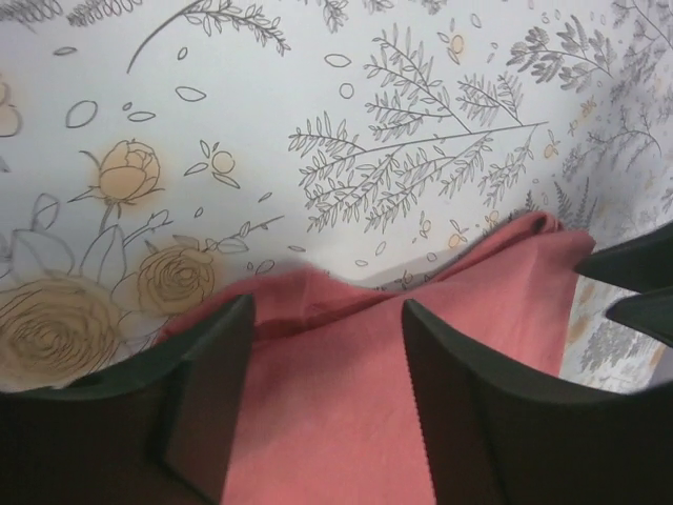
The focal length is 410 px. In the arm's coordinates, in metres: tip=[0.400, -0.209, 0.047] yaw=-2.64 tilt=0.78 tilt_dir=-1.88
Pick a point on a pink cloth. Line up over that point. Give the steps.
Pink cloth: pixel (328, 431)
Going straight down, the gripper lands at: (295, 286)
Gap right in the image ≈ 0.003 m
Gap up in the image ≈ -0.063 m
Image right, in the arm's axes = (cos(yaw), sin(yaw)) = (cos(-2.64), sin(-2.64)) = (-0.877, -0.481)
Image up, in the arm's axes = (-sin(yaw), cos(yaw)) = (0.481, -0.877)
Move = gap right × image right + gap up × image up = 0.003 × (-0.877, -0.481) + (-0.063) × (0.481, -0.877) = (-0.033, 0.054) m
Goal = tip + move = (0.400, -0.209) + (-0.033, 0.054) = (0.367, -0.155) m
Distance to move = √((-0.033)² + 0.054²) = 0.063 m
Already lined up (within 0.02 m)? 0.063 ≥ 0.02, so no
